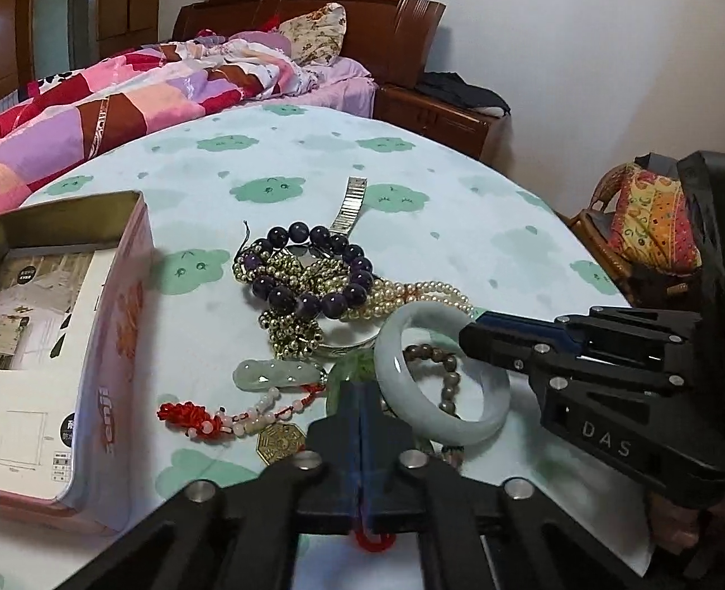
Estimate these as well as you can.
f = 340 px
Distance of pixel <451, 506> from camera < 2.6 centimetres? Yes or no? no
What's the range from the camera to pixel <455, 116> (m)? Roughly 1.236 metres from the viewpoint.
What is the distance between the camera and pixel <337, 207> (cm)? Around 27.5 centimetres.
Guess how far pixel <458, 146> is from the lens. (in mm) 1300 millimetres, roughly.
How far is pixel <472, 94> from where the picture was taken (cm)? Approximately 129.4 centimetres.
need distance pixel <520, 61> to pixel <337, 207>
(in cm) I get 159.6 centimetres.
